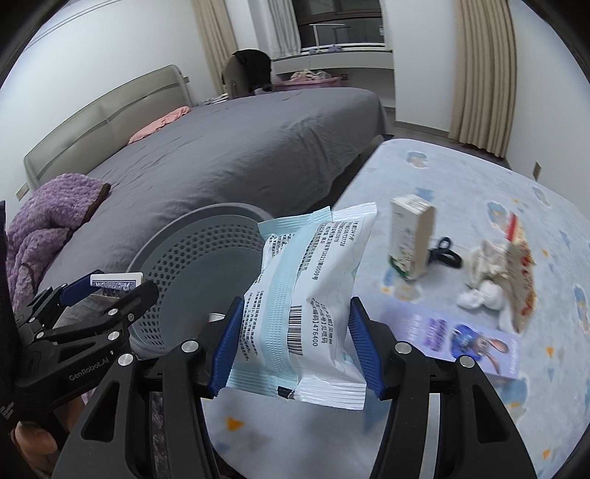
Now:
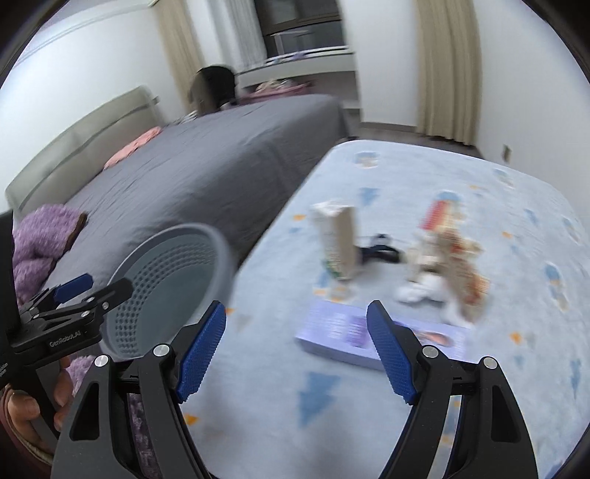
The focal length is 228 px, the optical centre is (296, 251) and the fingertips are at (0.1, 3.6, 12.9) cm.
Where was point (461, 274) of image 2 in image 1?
[525, 286]
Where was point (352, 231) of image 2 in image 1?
[431, 231]
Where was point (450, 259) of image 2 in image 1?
[520, 271]
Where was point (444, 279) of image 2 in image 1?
[500, 289]
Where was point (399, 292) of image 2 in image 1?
[463, 297]
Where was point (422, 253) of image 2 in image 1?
[489, 262]
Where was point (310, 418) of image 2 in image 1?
[374, 423]
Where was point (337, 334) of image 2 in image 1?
[415, 336]
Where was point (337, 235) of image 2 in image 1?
[415, 233]
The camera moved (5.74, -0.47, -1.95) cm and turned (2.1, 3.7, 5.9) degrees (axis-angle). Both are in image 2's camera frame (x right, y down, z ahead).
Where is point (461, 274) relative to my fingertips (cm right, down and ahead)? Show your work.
Match in image 1: (525, 286)
Lens distortion: too large to triangulate
Depth by eye ≈ 15.4 cm
Right of the camera ≈ 13.8 cm
Down from the camera ≈ 1.9 cm
Offset = (right, down, depth) - fingertips = (13.8, 1.9, 15.4) - (0.1, 3.6, 12.9) = (13.7, -1.7, 2.5) cm
Between the fingers? no
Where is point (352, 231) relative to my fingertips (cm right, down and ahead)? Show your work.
Match in image 1: (431, 231)
Lens distortion: too large to triangulate
Depth by eye ≈ 21.9 cm
Right of the camera = (x - centre x) · depth / focal length = (352 - 296) · 21.9 / 228 = 5.4 cm
Down from the camera = (y - centre y) · depth / focal length = (231 - 251) · 21.9 / 228 = -1.9 cm
Offset = (right, down, depth) - fingertips = (5.4, -1.9, 21.9) - (0.1, 3.6, 12.9) = (5.3, -5.5, 9.0) cm
Between the fingers? no
